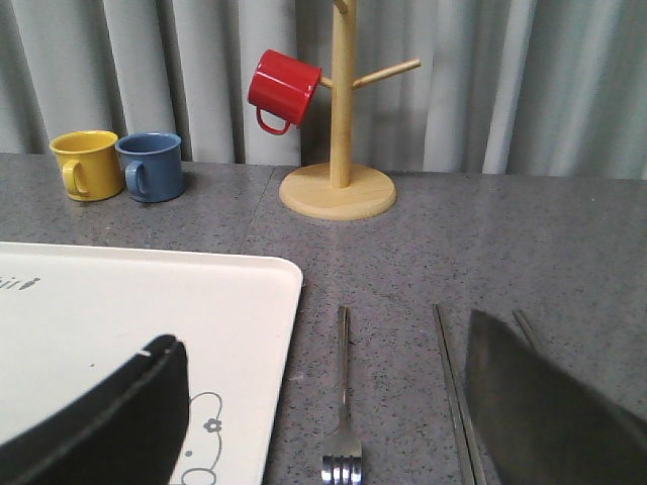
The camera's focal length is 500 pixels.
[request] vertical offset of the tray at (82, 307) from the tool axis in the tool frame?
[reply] 14.2 cm down
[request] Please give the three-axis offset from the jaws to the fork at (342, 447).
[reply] 1.0 cm right, then 16.8 cm down, then 15.1 cm forward
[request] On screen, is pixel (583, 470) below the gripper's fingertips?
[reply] Yep
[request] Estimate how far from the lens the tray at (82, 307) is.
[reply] 43.0 cm
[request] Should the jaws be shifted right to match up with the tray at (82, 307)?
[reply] Nope
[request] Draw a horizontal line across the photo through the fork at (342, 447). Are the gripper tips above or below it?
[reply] Above
